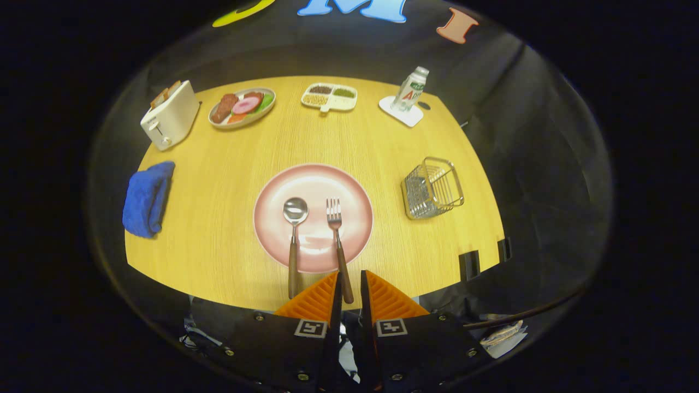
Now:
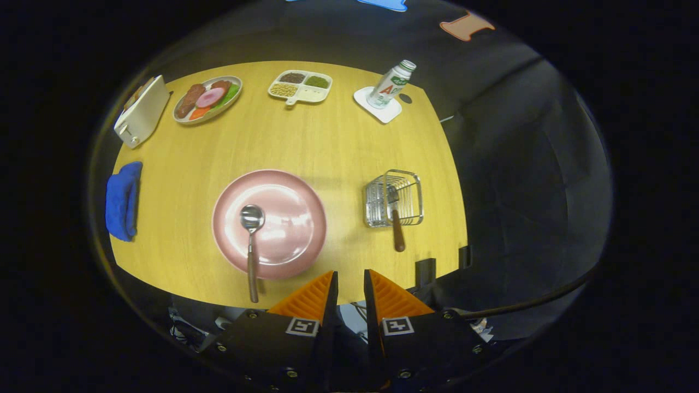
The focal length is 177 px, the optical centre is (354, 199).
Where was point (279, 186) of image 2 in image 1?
[322, 178]
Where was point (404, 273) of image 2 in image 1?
[450, 266]
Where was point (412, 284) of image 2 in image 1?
[457, 277]
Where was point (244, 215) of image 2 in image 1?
[288, 206]
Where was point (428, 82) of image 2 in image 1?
[441, 90]
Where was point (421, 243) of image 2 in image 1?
[462, 236]
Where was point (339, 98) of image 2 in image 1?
[366, 106]
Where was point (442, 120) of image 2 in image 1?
[461, 125]
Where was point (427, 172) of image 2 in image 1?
[456, 169]
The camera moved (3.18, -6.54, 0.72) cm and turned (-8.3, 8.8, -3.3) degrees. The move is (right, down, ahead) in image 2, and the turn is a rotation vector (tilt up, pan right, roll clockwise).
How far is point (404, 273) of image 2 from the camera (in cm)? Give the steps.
Match in image 1: (450, 266)
Lens distortion: too large to triangulate
Depth ≈ 36.4 cm
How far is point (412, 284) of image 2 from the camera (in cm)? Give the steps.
Match in image 1: (457, 277)
Lens distortion: too large to triangulate
Depth ≈ 36.2 cm
